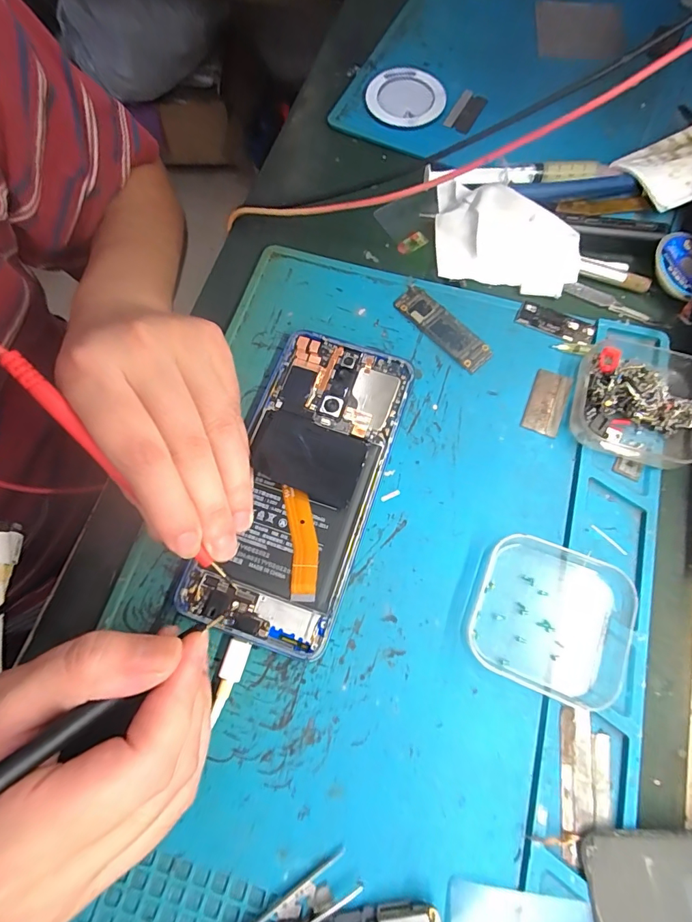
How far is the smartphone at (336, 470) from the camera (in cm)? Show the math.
Opposite edges: (344, 343), (246, 641)
Physical size across the view ≈ 16.2 cm
Apparent size = sqrt((344 - 246)^2 + (641 - 343)^2) = 314 px
Focal length ≈ 420 px
Distance from the camera = focal length * physical size / apparent size = 420 * 16.2 / 314 = 21.7 cm
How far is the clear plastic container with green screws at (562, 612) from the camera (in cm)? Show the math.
Opposite edges: (475, 594), (630, 650)
Physical size across the view ≈ 7.7 cm
Apparent size = sqrt((630 - 475)^2 + (650 - 594)^2) = 165 px
Distance from the camera = focal length * physical size / apparent size = 420 * 7.7 / 165 = 19.6 cm
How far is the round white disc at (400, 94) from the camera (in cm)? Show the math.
Opposite edges: (364, 98), (447, 98)
Physical size across the view ≈ 6.0 cm
Apparent size = 447 - 364 = 83 px
Distance from the camera = focal length * physical size / apparent size = 420 * 6.0 / 83 = 30.4 cm
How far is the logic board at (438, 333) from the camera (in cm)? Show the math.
Opposite edges: (402, 293), (484, 364)
Physical size across the view ≈ 6.3 cm
Apparent size = sqrt((484 - 402)^2 + (364 - 293)^2) = 108 px
Distance from the camera = focal length * physical size / apparent size = 420 * 6.3 / 108 = 24.5 cm
